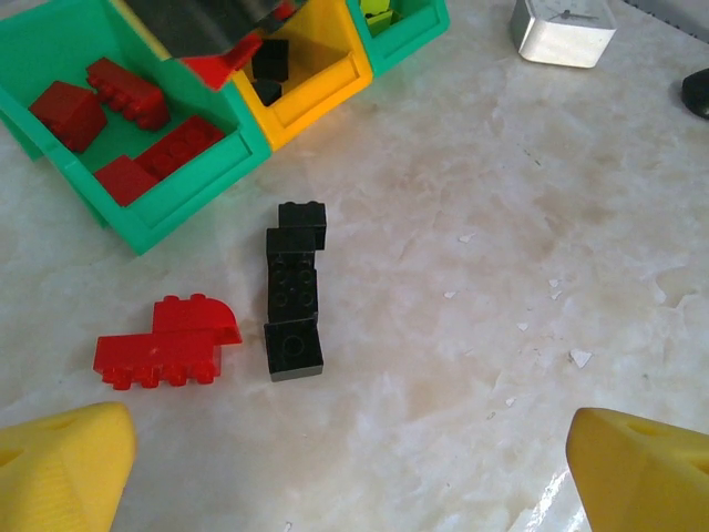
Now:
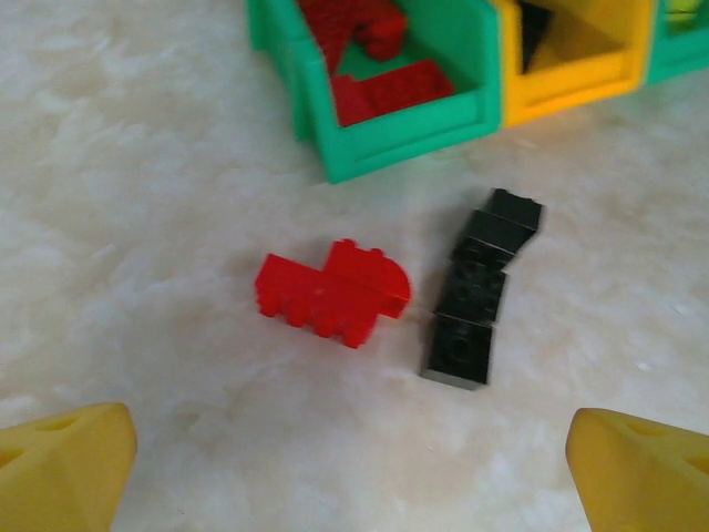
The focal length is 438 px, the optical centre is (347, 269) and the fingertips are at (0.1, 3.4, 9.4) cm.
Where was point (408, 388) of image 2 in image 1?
[269, 395]
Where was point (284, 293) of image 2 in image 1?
[125, 365]
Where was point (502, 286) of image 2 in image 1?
[315, 280]
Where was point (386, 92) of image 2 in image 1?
[164, 157]
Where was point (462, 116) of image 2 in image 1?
[236, 154]
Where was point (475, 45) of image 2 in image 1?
[219, 95]
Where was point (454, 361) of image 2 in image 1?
[292, 357]
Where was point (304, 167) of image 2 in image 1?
[117, 248]
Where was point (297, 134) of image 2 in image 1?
[99, 222]
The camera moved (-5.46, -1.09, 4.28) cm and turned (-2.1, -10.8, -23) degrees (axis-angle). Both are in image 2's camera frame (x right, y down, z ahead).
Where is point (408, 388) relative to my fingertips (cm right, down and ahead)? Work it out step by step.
In image 1: (269, 395)
Lens distortion: small
Corrected for the turn = (269, 395) rotated by (2.1, 10.8, 23) degrees = (312, 352)
Shift in x = 312 - 408 = -96 px
Pixels from centre = 312 - 347 = -35 px
Depth = (focal length * move right - pixels from centre * move ahead) / shift = (438 * (-5.46) - (-35) * 4.28) / (-96) = (-2391.48 - (-149.8)) / (-96) = -2241.68 / (-96) = 23.4 cm
Right of the camera = (x - centre x) * depth / focal length = (408 - 347) * 23.4 / 438 = 3.3 cm
Down from the camera = (y - centre y) * depth / focal length = (388 - 269) * 23.4 / 438 = 6.4 cm
Offset = (right, down, depth) - fingertips = (3.3, 6.4, 23.4) - (0.1, 3.4, 9.4) = (3.2, 3.0, 14.0) cm
Is that point where the fingertips would close? no
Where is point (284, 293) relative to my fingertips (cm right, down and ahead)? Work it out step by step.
In image 1: (125, 365)
Lens distortion: small
Corrected for the turn = (125, 365) rotated by (2.1, 10.8, 23) degrees = (205, 271)
Shift in x = 205 - 284 = -79 px
Pixels from centre = 205 - 347 = -142 px
Depth = (focal length * move right - pixels from centre * move ahead) / shift = (438 * (-5.46) - (-142) * 4.28) / (-79) = (-2391.48 - (-607.76)) / (-79) = -1783.72 / (-79) = 22.6 cm
Right of the camera = (x - centre x) * depth / focal length = (284 - 347) * 22.6 / 438 = -3.3 cm
Down from the camera = (y - centre y) * depth / focal length = (293 - 269) * 22.6 / 438 = 1.2 cm
Offset = (right, down, depth) - fingertips = (-3.3, 1.2, 22.6) - (0.1, 3.4, 9.4) = (-3.4, -2.2, 13.2) cm
Is that point where the fingertips would close? no
